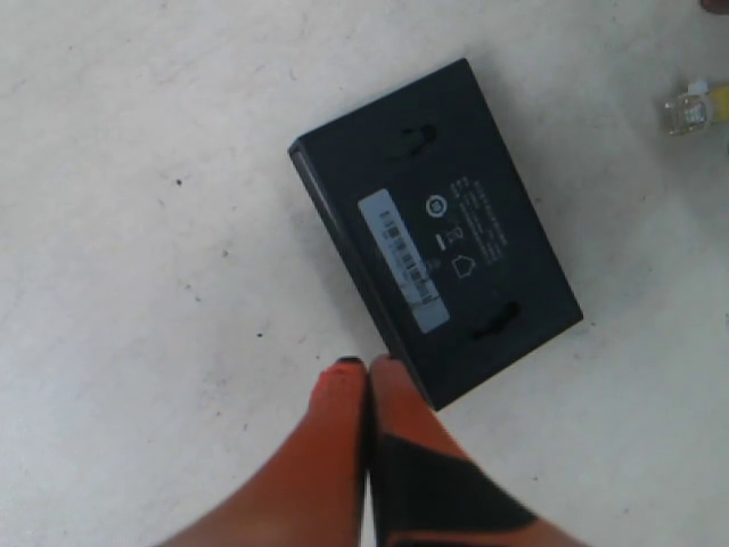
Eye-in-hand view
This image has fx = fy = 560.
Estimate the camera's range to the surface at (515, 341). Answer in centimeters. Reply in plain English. The distance from the camera to the surface at (515, 341) is 15.7 centimeters.
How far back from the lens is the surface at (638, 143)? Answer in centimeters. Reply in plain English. The surface at (638, 143) lies at roughly 19.2 centimeters from the camera.
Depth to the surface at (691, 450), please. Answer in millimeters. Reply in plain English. The camera sees the surface at (691, 450) at a depth of 200 millimeters.
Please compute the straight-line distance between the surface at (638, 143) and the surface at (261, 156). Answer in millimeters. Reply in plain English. Between the surface at (638, 143) and the surface at (261, 156), the distance is 127 millimeters.
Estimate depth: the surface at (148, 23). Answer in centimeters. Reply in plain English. The range from the camera to the surface at (148, 23) is 15.1 centimeters.
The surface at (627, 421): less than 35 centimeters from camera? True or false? True.
